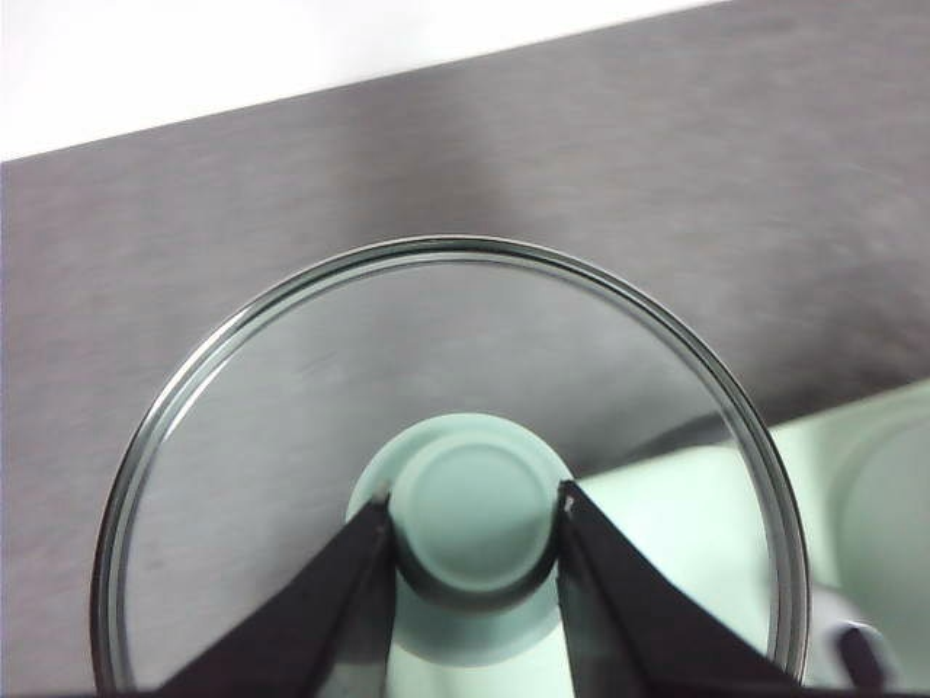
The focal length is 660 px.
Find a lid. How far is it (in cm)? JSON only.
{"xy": [512, 338], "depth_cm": 40.6}
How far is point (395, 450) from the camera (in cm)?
12.5
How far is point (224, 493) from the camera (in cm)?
37.2
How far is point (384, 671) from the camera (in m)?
0.116
